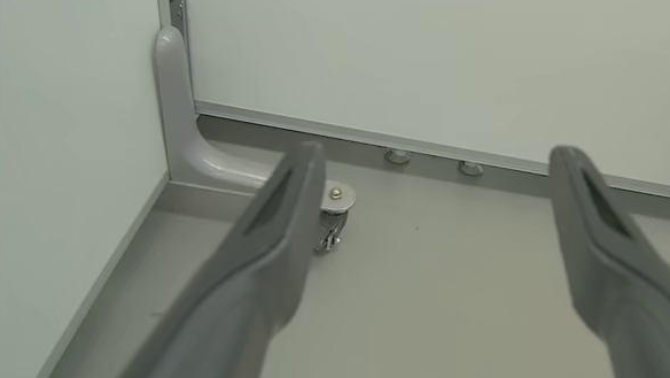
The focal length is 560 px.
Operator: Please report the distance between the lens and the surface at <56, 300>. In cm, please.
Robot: Looks like 48.2 centimetres.
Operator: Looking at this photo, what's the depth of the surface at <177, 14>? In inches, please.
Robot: I'd estimate 26.1 inches.
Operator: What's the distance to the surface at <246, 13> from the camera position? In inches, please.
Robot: 25.7 inches from the camera.
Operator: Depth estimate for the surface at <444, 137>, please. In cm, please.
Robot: It's about 72.8 centimetres away.
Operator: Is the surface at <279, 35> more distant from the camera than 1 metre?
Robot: No
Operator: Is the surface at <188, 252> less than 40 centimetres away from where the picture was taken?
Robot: No
